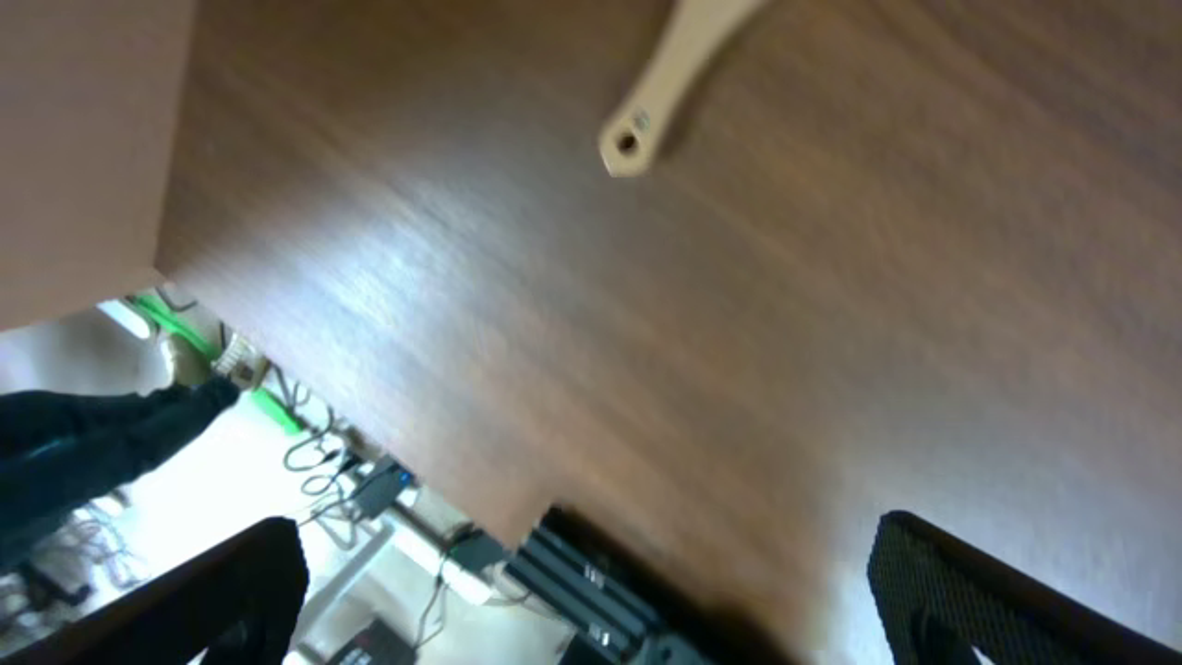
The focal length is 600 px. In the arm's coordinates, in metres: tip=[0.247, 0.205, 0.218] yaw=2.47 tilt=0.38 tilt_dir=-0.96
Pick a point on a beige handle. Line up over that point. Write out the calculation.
Beige handle: at (704, 37)
Spot straight below the gripper: (756, 255)
Offset right in the picture ≈ -0.029 m
Offset up in the picture ≈ 0.096 m
Picture right, in the arm's axes = (cos(yaw), sin(yaw)) = (cos(2.47), sin(2.47)) = (-0.783, 0.622)
Picture up, in the arm's axes = (-sin(yaw), cos(yaw)) = (-0.622, -0.783)
Move = offset right * picture right + offset up * picture up = -0.029 * (-0.783, 0.622) + 0.096 * (-0.622, -0.783) = (-0.037, -0.093) m
Target = tip + move = (0.247, 0.205) + (-0.037, -0.093) = (0.210, 0.112) m
Distance to move = sqrt((-0.037)^2 + (-0.093)^2) = 0.100 m
Already lined up (within 0.02 m)? 0.100 >= 0.02, so no
